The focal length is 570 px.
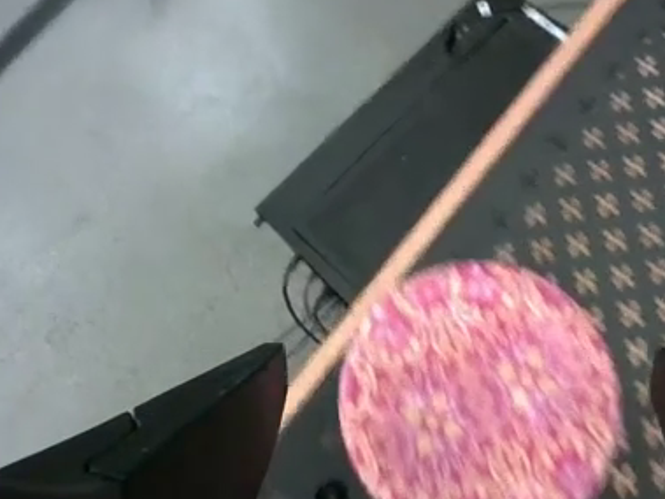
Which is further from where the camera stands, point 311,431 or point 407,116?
point 407,116

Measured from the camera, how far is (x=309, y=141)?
127.5 centimetres

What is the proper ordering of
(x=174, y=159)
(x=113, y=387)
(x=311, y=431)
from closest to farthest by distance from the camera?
(x=311, y=431) < (x=113, y=387) < (x=174, y=159)

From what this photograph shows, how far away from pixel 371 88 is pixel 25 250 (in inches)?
32.41

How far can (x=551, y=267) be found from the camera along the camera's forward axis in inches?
6.45

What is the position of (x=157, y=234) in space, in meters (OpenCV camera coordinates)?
(-0.367, -0.030, 1.273)

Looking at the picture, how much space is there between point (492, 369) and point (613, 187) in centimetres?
8.5

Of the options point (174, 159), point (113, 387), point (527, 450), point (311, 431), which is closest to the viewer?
point (527, 450)

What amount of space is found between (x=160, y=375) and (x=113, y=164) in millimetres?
485

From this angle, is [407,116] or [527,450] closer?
[527,450]

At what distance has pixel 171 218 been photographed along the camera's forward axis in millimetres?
1278

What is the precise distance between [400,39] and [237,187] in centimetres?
49.8

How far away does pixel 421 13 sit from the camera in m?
1.313

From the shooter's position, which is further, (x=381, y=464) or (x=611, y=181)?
(x=611, y=181)

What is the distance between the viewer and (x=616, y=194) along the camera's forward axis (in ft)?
0.548

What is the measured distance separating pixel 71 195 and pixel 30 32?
44.4cm

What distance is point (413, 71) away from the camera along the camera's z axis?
2.527ft

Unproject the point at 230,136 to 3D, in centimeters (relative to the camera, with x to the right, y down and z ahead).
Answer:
(-21.9, -24.9, 131.0)

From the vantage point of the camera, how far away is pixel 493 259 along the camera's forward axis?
0.547ft

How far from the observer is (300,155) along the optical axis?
49.95 inches

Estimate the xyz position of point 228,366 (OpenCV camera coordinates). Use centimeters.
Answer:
(-1.7, 1.9, 9.6)

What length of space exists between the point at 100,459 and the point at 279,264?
1.144 m

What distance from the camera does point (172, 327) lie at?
3.961ft
